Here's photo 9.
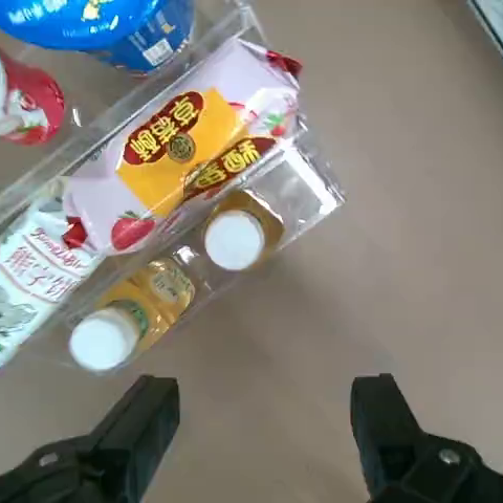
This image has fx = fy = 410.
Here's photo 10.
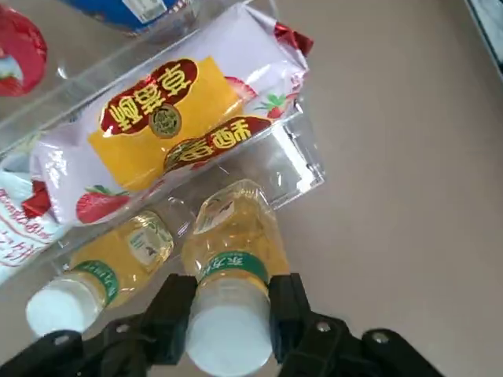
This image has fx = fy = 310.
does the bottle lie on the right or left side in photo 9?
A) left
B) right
A)
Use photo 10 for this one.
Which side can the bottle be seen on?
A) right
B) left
B)
